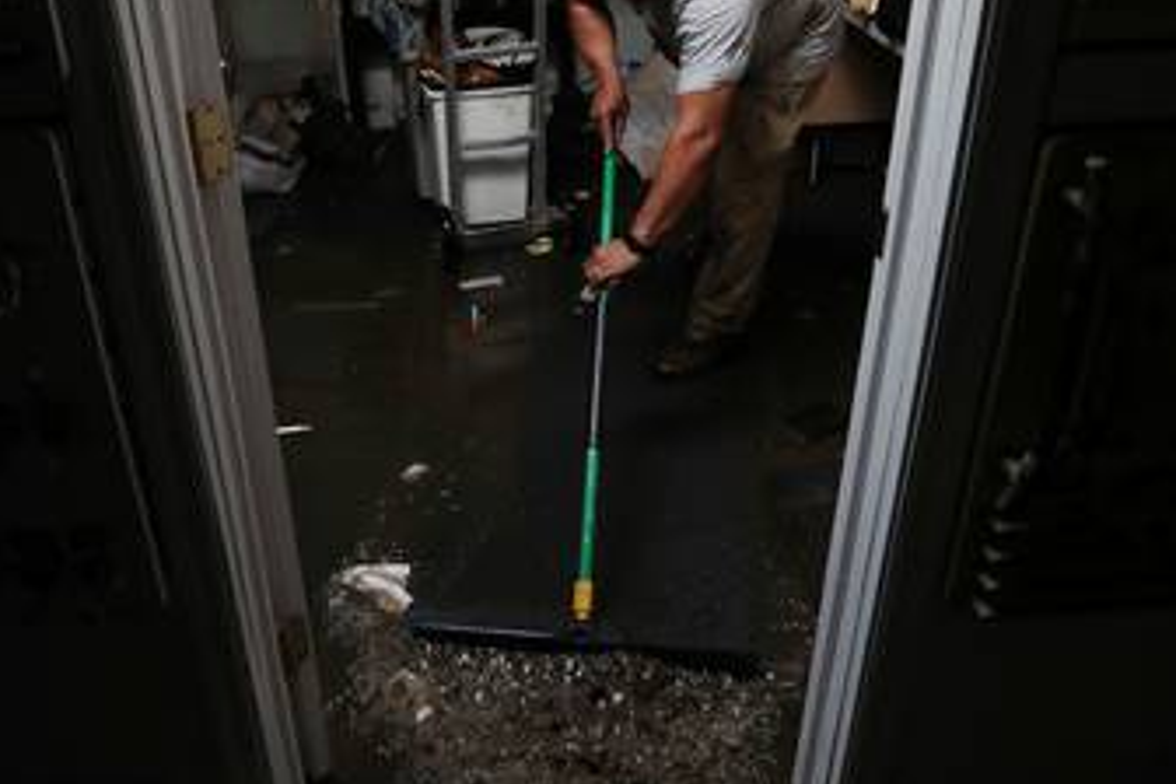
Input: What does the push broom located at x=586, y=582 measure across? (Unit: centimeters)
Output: Maybe 60 cm.
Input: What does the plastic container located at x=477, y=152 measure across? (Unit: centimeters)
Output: Maybe 36 cm.
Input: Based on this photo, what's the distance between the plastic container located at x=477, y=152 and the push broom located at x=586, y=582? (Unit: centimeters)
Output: Best guess: 167 cm.
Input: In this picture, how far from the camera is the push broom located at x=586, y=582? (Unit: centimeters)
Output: It's 251 cm away.
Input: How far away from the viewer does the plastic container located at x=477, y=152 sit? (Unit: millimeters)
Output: It's roughly 3763 mm from the lens.
